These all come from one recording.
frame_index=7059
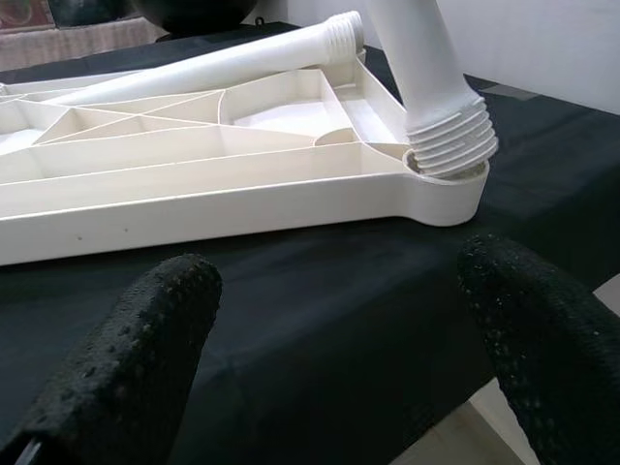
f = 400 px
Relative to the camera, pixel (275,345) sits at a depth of 19 cm.
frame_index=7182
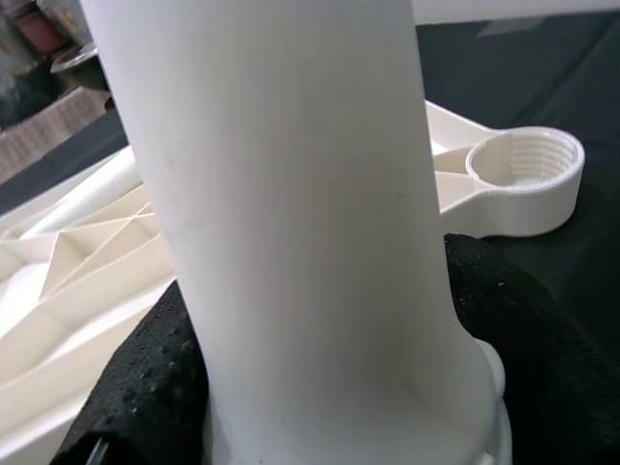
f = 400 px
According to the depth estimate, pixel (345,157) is 6 cm from the camera.
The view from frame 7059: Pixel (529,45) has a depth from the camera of 45 cm.
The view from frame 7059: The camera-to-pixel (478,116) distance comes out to 21 cm.
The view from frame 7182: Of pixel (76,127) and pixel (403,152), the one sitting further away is pixel (76,127).
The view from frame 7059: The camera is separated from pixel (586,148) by 34 cm.
